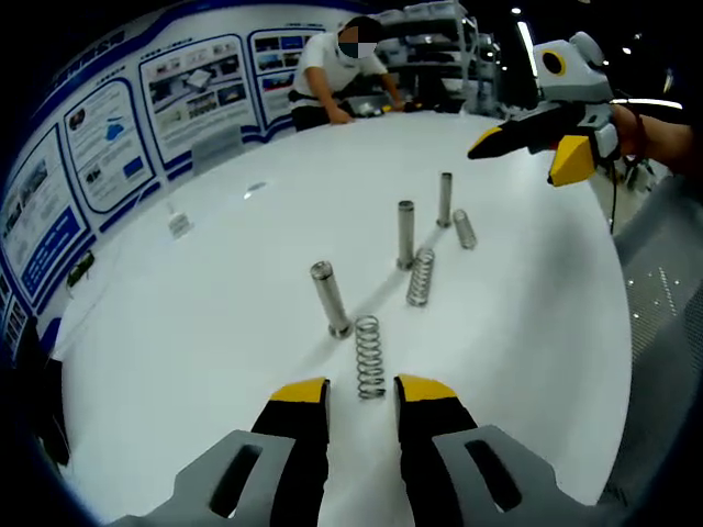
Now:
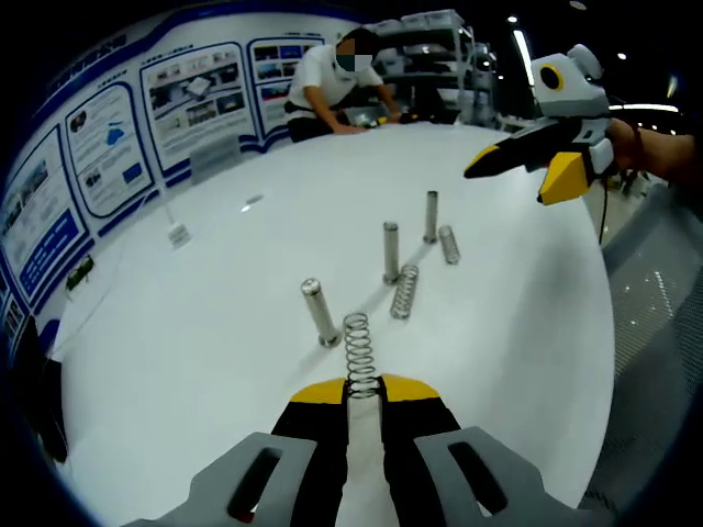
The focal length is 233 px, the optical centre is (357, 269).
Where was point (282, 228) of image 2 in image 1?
[287, 214]
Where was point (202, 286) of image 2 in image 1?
[204, 275]
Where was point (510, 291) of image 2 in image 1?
[527, 278]
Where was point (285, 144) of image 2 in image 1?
[288, 133]
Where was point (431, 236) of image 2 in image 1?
[444, 220]
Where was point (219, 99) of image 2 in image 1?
[220, 90]
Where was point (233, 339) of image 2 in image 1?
[236, 331]
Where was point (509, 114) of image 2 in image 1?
[513, 105]
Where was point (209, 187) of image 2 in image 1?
[211, 177]
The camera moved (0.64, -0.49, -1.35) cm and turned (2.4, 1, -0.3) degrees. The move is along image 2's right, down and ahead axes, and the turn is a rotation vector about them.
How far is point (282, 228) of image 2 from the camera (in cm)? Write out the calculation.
Match in image 1: (287, 214)
Lens distortion: small
With the camera's turn undone = (287, 214) rotated by (-2.4, -1, 0.3) degrees = (283, 224)
Shift in y = 224 - 228 = -4 px, too small to triangulate
Estimated depth ≈ 31.6 cm
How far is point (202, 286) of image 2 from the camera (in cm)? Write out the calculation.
Match in image 1: (204, 275)
Lens distortion: too large to triangulate
Estimated depth ≈ 24.0 cm
